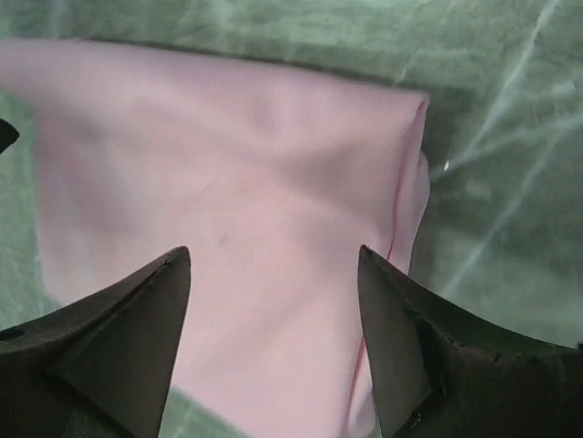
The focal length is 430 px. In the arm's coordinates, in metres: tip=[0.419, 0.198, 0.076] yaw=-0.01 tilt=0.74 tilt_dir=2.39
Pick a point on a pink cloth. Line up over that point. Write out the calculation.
Pink cloth: at (270, 168)
Where the gripper would land: (313, 229)
Offset right in the picture ≈ -0.017 m
Offset up in the picture ≈ 0.024 m
Picture right, in the arm's axes = (cos(yaw), sin(yaw)) = (cos(-0.01), sin(-0.01)) = (1.000, -0.010)
Picture up, in the arm's axes = (-sin(yaw), cos(yaw)) = (0.010, 1.000)
Move = offset right × picture right + offset up × picture up = -0.017 × (1.000, -0.010) + 0.024 × (0.010, 1.000) = (-0.017, 0.024) m
Target = tip + move = (0.419, 0.198) + (-0.017, 0.024) = (0.402, 0.222) m
Distance to move = √((-0.017)² + 0.024²) = 0.029 m
Lined up before moving (within 0.02 m)? 0.029 ≥ 0.02, so no
